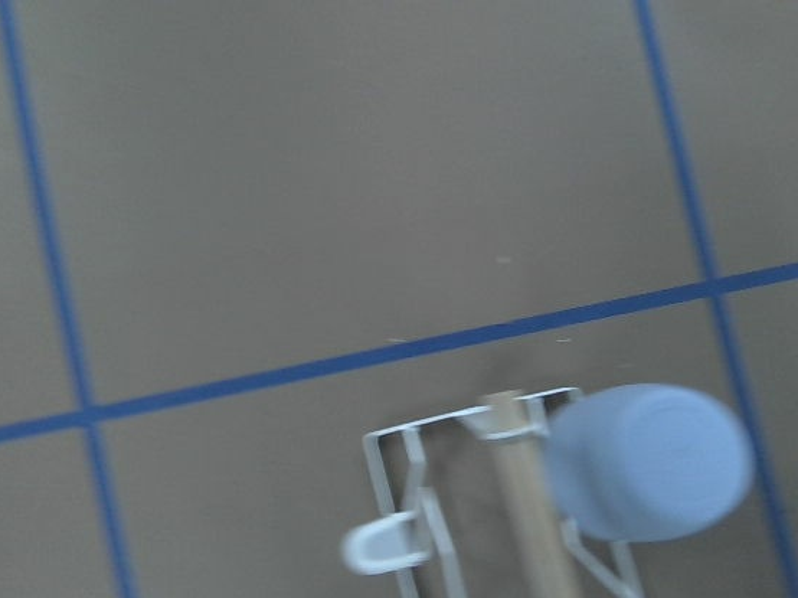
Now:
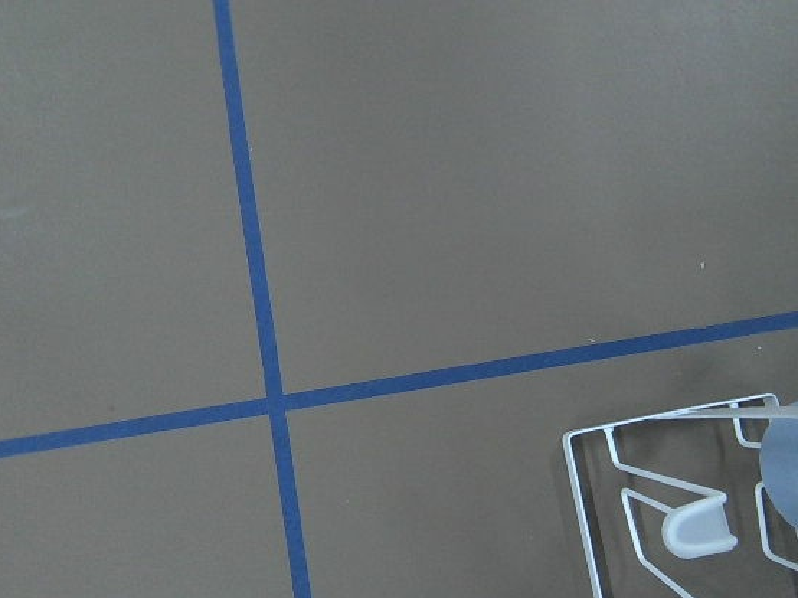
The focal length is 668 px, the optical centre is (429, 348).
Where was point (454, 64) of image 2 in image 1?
[254, 68]
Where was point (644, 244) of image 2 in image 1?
[449, 242]
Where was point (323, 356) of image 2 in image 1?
[132, 368]
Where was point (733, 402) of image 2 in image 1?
[536, 397]
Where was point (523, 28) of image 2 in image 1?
[323, 27]
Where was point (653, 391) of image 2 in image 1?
[459, 388]
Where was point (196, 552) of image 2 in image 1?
[18, 563]
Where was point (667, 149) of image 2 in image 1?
[471, 145]
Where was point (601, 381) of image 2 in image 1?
[407, 380]
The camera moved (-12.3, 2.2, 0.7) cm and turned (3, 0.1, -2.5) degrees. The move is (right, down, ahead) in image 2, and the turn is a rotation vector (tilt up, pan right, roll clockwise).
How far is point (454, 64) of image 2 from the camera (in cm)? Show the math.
Same point in image 1: (254, 68)
Lens distortion: small
Corrected for the turn = (254, 68) rotated by (-3, -0.1, 2.5) degrees = (268, 101)
Parallax in x = 268 − 454 = -186 px
Pixels from centre = 268 − 429 = -161 px
Depth = (focal length × move right − pixels from centre × move ahead) / parallax = (668 × (-12.3) − (-161) × 0.7) / (-186) = (-8216.4 − (-112.7)) / (-186) = -8103.7 / (-186) = 43.6 cm
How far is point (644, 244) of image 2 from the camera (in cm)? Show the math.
Same point in image 1: (449, 242)
Lens distortion: small
Corrected for the turn = (449, 242) rotated by (-3, -0.1, 2.5) degrees = (452, 279)
Parallax in x = 452 − 644 = -192 px
Pixels from centre = 452 − 429 = 23 px
Depth = (focal length × move right − pixels from centre × move ahead) / parallax = (668 × (-12.3) − 23 × 0.7) / (-192) = (-8216.4 − 16.1) / (-192) = -8232.5 / (-192) = 42.9 cm
